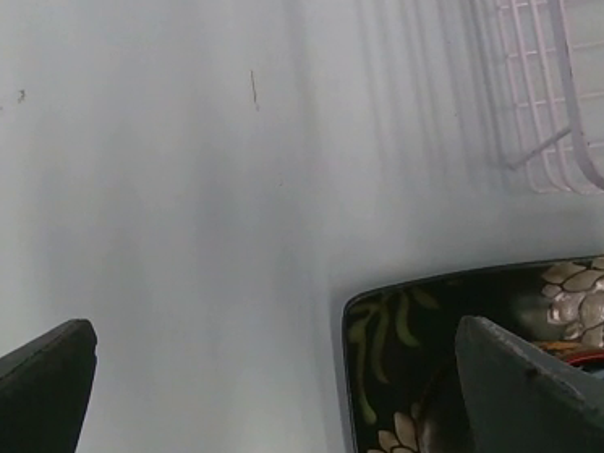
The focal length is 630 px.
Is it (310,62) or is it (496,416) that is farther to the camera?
(310,62)

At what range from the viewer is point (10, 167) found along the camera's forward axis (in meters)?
0.366

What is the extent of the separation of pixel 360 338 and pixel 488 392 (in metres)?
0.226

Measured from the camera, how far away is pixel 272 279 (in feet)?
1.213

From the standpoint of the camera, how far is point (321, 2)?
15.44 inches

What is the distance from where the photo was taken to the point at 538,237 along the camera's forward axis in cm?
38.4

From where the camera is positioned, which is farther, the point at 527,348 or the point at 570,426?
the point at 527,348

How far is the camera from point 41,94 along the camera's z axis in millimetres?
373

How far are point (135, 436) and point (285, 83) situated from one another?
0.739 ft

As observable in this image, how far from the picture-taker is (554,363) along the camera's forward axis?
0.110 metres

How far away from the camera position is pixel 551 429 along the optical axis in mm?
95

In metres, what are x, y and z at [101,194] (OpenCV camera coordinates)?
(-0.118, -0.018, 0.368)

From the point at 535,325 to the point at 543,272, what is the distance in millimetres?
33

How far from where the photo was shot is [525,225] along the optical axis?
385mm

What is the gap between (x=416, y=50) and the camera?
39.3 centimetres

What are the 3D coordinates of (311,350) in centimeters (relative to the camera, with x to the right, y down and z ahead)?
(0.5, 7.2, 36.6)

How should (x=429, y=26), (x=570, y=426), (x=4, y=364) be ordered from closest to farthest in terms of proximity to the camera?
(x=570, y=426) → (x=4, y=364) → (x=429, y=26)

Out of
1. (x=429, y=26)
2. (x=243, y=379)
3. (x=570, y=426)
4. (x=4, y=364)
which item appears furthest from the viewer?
(x=429, y=26)

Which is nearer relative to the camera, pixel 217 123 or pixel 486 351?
pixel 486 351

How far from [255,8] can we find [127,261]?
170mm

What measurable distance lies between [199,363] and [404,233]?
14.2 cm

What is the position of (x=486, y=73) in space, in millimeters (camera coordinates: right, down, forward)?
(113, -93, 395)

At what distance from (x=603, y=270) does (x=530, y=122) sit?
0.099m
